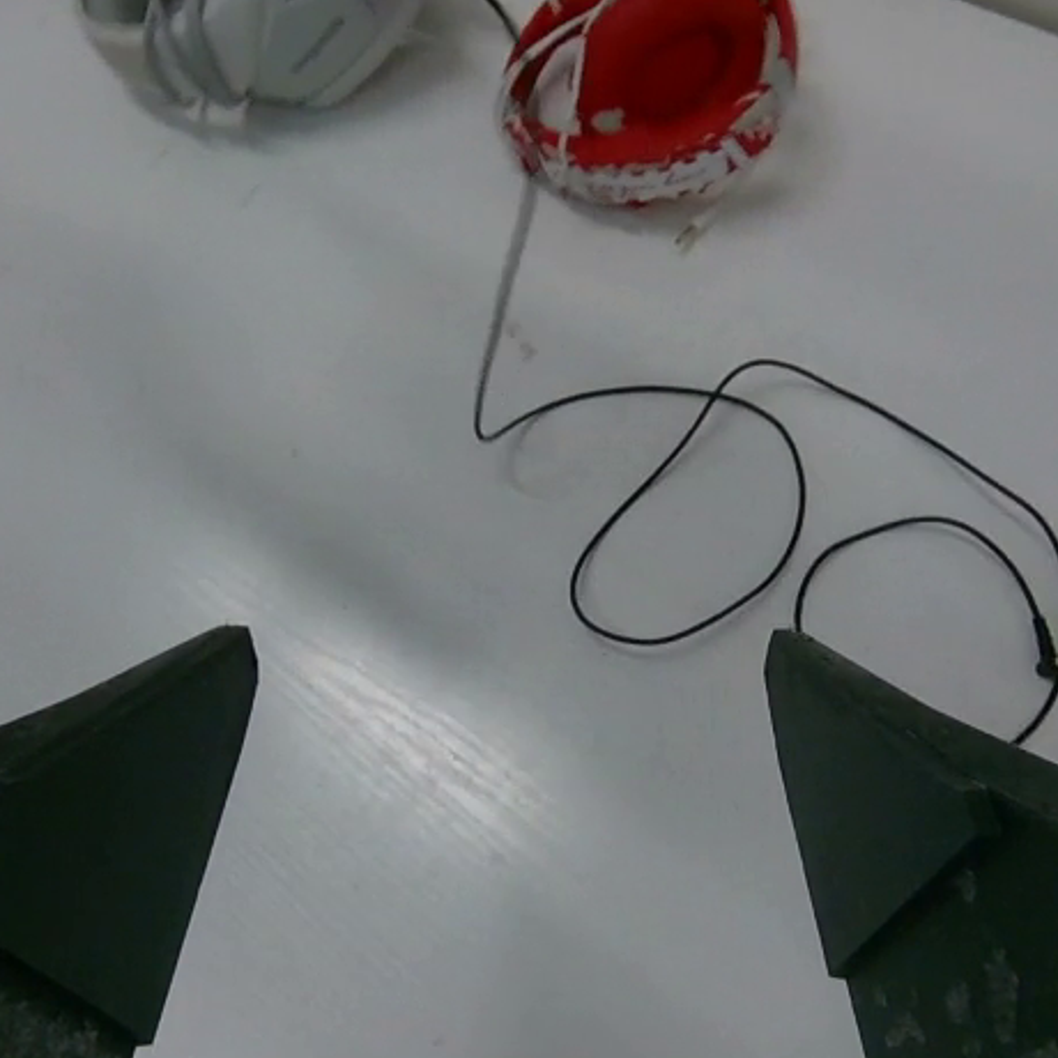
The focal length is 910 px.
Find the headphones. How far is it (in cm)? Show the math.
Position in the image: (231, 47)
Edges: (97, 48), (392, 48)
Size in the image = 392 − 97 = 295 px
True size ≈ 15.1 cm
Distance from the camera = focal length × true size ÷ size in the image = 910 × 15.1 ÷ 295 = 46.6 cm
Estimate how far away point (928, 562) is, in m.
0.359
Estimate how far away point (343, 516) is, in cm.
39.1
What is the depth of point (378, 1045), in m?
0.308
